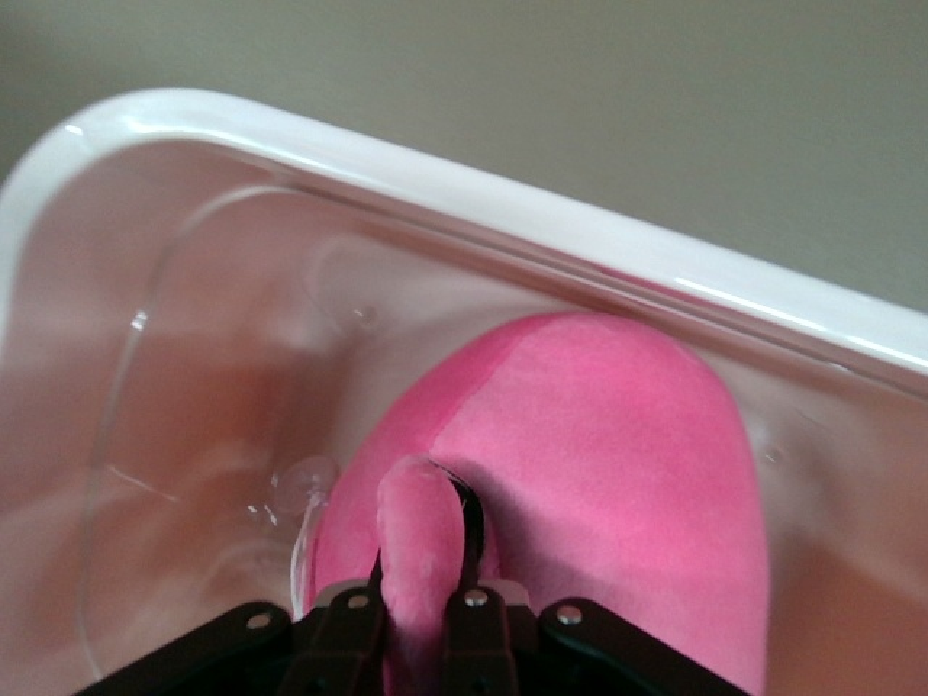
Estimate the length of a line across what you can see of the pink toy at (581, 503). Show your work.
Physical size ~ 14.5 cm
Edge pixels: (329, 503), (759, 503)
Size in the image = 759 - 329 = 430 px
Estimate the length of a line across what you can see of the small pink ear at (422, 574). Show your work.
Physical size ~ 1.6 cm
Edge pixels: (383, 574), (458, 574)
Size in the image = 458 - 383 = 75 px
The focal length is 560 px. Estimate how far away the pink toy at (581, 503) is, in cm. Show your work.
Distance from the camera = focal length * physical size / size in the image = 560 * 14.5 / 430 = 18.9 cm
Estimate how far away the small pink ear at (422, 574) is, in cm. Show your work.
Distance from the camera = focal length * physical size / size in the image = 560 * 1.6 / 75 = 11.9 cm
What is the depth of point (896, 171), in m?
0.239
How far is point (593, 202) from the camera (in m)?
0.257
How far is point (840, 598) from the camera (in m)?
0.260
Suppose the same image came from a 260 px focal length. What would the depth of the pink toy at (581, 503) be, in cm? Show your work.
Distance from the camera = focal length * physical size / size in the image = 260 * 14.5 / 430 = 8.8 cm
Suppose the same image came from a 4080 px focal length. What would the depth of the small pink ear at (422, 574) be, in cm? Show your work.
Distance from the camera = focal length * physical size / size in the image = 4080 * 1.6 / 75 = 87.0 cm
